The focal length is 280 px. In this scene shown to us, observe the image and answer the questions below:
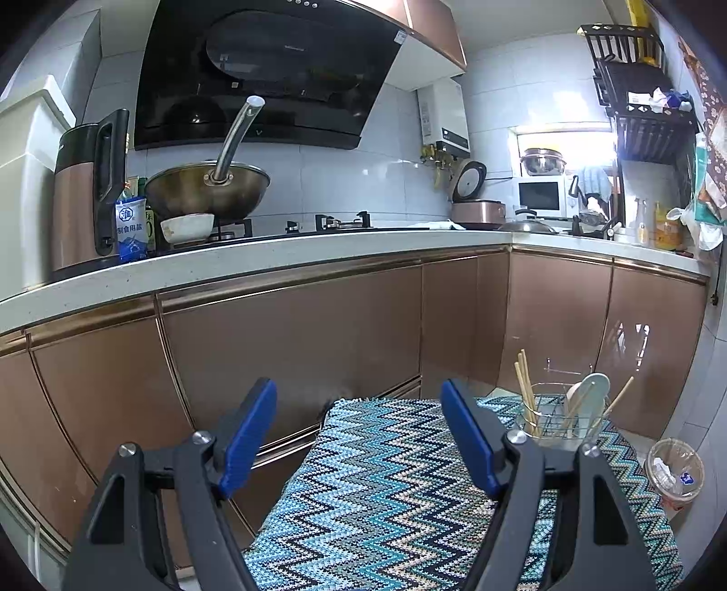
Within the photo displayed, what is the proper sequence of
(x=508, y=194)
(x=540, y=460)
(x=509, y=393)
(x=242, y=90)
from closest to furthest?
(x=540, y=460)
(x=242, y=90)
(x=509, y=393)
(x=508, y=194)

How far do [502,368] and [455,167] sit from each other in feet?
3.903

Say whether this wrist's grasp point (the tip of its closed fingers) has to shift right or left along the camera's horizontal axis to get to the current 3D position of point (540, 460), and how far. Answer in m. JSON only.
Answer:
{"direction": "right", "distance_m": 0.058}

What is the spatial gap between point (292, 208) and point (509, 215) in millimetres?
1282

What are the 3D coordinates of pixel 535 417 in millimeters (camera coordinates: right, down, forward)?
(243, 154, 307)

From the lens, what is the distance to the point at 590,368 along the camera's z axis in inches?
31.68

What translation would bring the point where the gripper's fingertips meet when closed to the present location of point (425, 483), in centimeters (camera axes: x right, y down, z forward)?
(9.7, 22.6, 21.2)

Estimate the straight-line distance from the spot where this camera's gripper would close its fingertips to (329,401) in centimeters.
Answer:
46.9

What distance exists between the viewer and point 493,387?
116.9cm

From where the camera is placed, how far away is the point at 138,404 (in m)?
0.317

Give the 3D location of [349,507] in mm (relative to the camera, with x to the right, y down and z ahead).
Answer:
(-14, 278, 313)

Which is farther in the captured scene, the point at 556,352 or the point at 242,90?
the point at 556,352

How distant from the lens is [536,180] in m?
1.256

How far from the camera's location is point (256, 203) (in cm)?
63.3

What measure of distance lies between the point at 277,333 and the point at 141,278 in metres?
0.245

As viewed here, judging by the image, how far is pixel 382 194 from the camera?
4.216 feet

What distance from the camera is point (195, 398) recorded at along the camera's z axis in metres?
0.384

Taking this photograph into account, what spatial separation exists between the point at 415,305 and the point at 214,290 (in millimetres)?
467

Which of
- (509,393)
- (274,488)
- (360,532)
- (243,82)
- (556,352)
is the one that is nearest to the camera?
(360,532)

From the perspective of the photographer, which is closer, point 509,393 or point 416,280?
point 416,280

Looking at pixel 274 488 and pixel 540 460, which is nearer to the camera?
pixel 540 460

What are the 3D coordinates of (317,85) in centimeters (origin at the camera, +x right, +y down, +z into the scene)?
(-14.4, -74.8, 72.3)

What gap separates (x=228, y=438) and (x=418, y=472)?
377 millimetres

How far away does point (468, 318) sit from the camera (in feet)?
2.848

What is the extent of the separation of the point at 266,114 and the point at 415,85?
0.948m

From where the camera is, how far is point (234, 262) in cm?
38.7

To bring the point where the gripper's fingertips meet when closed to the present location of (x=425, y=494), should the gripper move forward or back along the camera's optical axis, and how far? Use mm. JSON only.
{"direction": "forward", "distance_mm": 193}
